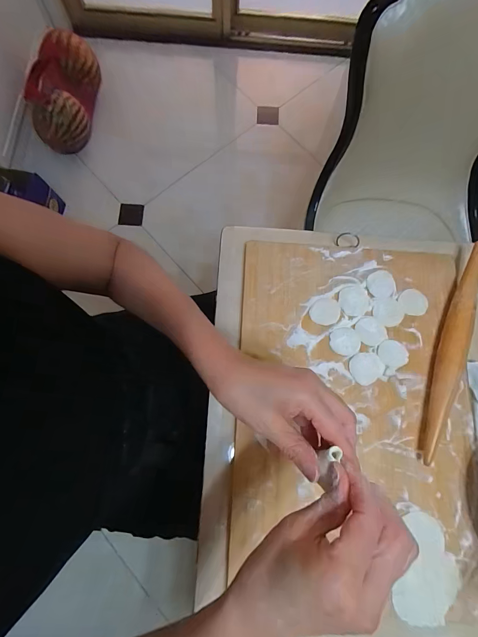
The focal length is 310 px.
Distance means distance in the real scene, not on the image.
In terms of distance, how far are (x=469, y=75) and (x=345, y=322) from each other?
58.6 centimetres

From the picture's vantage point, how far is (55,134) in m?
1.166

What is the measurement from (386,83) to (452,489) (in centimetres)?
76.5

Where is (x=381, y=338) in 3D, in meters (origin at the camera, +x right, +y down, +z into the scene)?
(0.196, 0.028, 0.429)

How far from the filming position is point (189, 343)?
0.283 metres

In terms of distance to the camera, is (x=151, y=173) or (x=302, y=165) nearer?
(x=151, y=173)

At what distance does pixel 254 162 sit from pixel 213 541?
2.096 meters

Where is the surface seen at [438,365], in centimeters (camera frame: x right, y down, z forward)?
(26.5, 6.2, 41.3)

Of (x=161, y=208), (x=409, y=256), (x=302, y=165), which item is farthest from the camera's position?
(x=302, y=165)

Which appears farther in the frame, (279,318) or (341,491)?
(279,318)

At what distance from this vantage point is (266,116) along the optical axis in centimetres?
133.0

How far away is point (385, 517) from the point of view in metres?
0.195

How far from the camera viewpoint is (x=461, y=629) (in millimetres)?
374

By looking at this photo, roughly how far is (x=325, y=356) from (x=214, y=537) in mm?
268

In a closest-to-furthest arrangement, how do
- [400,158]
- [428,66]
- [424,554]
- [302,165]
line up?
[424,554] → [428,66] → [400,158] → [302,165]

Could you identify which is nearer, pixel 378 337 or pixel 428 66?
pixel 378 337

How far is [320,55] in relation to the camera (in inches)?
53.26

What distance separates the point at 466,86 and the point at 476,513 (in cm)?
76.0

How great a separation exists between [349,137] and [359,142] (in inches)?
8.39

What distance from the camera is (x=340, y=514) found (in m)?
0.207

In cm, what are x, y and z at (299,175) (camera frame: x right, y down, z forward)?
(39.5, -93.2, 202.6)

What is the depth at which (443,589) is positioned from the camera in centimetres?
35.7

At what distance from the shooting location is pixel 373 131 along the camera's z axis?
0.766 meters
